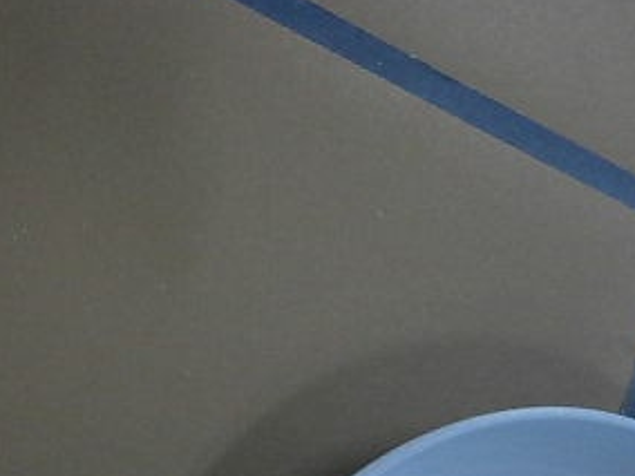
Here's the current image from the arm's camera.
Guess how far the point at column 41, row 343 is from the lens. 25.3 centimeters or so.
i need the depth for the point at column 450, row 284 Roughly 29.3 centimeters from the viewpoint.
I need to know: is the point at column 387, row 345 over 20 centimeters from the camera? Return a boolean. True
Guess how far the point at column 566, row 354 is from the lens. Depth: 30.5 centimeters.
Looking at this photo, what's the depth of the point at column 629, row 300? The camera is 31.4 centimeters from the point at column 629, row 300.
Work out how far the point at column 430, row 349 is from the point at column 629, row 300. About 6.8 centimeters apart.
